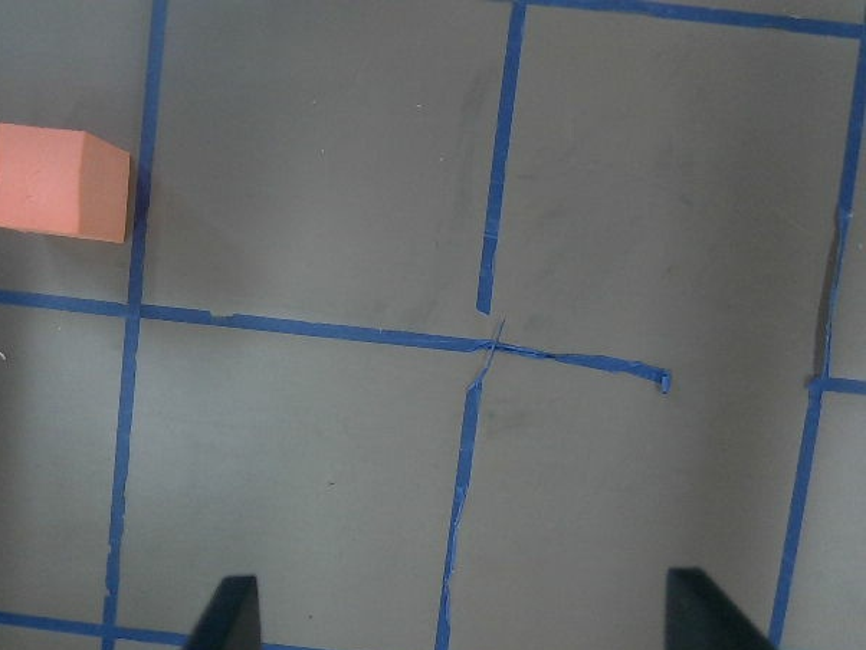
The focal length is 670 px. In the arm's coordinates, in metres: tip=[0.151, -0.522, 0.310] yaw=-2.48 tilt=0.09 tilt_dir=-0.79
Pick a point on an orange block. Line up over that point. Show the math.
Orange block: at (58, 180)
Where the gripper would land: (435, 420)
Offset right in the picture ≈ -0.225 m
Offset up in the picture ≈ 0.160 m
Picture right, in the arm's axes = (cos(yaw), sin(yaw)) = (cos(-2.48), sin(-2.48)) = (-0.789, -0.614)
Picture up, in the arm's axes = (-sin(yaw), cos(yaw)) = (0.614, -0.789)
Move = offset right * picture right + offset up * picture up = -0.225 * (-0.789, -0.614) + 0.160 * (0.614, -0.789) = (0.276, 0.012) m
New position = tip + move = (0.151, -0.522) + (0.276, 0.012) = (0.427, -0.510) m
Distance to move = sqrt(0.276^2 + 0.012^2) = 0.276 m
Lined up to begin with (within 0.02 m)? 0.276 >= 0.02, so no
